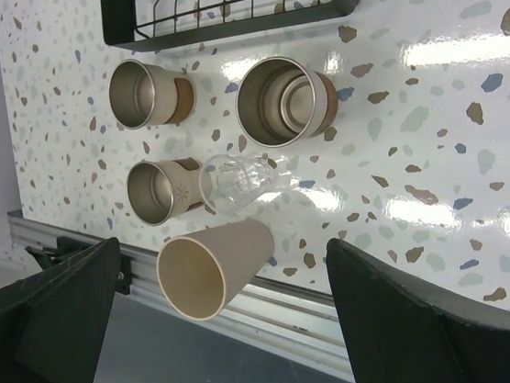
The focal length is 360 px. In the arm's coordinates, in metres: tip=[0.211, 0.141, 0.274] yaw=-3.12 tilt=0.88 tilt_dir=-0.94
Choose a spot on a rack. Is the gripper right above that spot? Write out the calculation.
Rack: at (227, 23)
Going straight down, the gripper lands at: (373, 181)
Gap right in the picture ≈ -0.126 m
Gap up in the picture ≈ 0.151 m
Picture right, in the arm's axes = (cos(yaw), sin(yaw)) = (cos(-3.12), sin(-3.12)) = (-1.000, -0.022)
Picture up, in the arm's axes = (-sin(yaw), cos(yaw)) = (0.022, -1.000)
Move = gap right × picture right + gap up × picture up = -0.126 × (-1.000, -0.022) + 0.151 × (0.022, -1.000) = (0.129, -0.148) m
New position = tip + move = (0.211, 0.141) + (0.129, -0.148) = (0.340, -0.007) m
Length of the move = √(0.129² + (-0.148)²) = 0.196 m
Lined up (within 0.02 m)? 0.196 ≥ 0.02, so no
